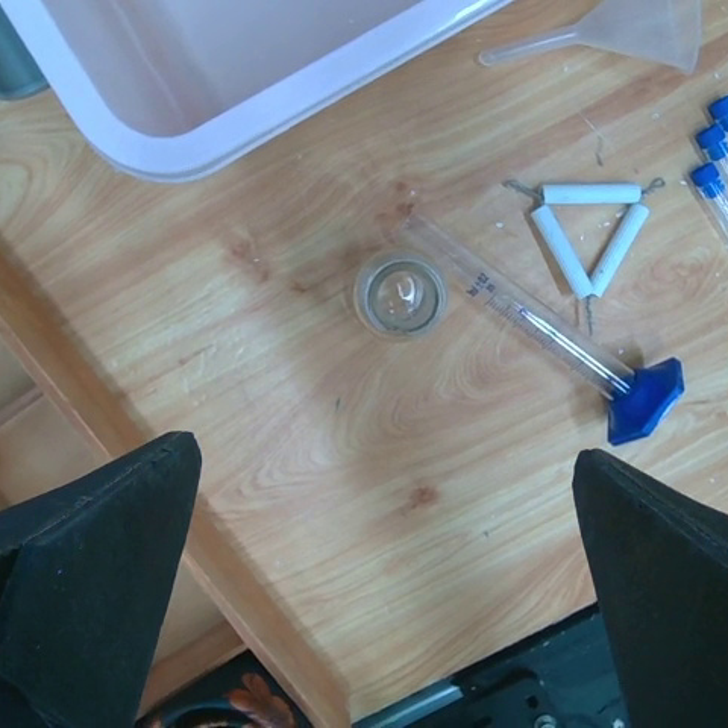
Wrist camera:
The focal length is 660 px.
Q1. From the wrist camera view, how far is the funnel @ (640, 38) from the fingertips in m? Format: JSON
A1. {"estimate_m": 0.304}

